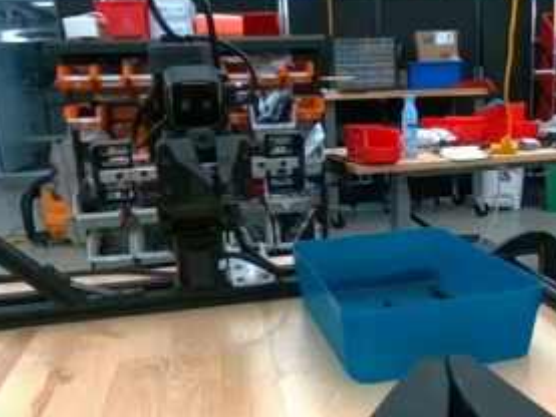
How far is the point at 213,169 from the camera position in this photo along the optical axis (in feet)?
1.829

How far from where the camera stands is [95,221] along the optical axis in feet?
7.670

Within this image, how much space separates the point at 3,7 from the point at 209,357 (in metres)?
5.320

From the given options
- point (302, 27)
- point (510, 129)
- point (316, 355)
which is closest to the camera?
point (316, 355)

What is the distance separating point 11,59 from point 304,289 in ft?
17.169

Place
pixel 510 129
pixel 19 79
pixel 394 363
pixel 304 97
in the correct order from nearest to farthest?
pixel 394 363, pixel 304 97, pixel 510 129, pixel 19 79

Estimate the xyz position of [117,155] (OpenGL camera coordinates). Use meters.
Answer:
(-0.523, 0.170, -2.309)

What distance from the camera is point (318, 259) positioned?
2.421 feet

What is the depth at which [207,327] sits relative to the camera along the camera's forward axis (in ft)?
2.227

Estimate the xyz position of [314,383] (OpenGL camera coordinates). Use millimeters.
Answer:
(30, -146, -534)

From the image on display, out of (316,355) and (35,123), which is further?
(35,123)

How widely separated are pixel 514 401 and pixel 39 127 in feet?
18.705

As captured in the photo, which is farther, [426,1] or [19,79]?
[19,79]

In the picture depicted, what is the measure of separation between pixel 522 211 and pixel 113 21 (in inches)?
117.67

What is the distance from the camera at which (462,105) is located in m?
4.122

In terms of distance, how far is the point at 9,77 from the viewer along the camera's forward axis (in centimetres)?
539.4

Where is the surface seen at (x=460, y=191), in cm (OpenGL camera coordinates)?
(139.0, 13.1, -484.7)

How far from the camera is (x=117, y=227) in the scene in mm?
2354

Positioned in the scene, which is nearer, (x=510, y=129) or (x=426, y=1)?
(x=510, y=129)

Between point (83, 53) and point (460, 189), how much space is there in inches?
128.14

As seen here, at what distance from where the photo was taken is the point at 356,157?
2377 mm

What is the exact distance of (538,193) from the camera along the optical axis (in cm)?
453.2

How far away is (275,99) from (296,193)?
33.9 cm
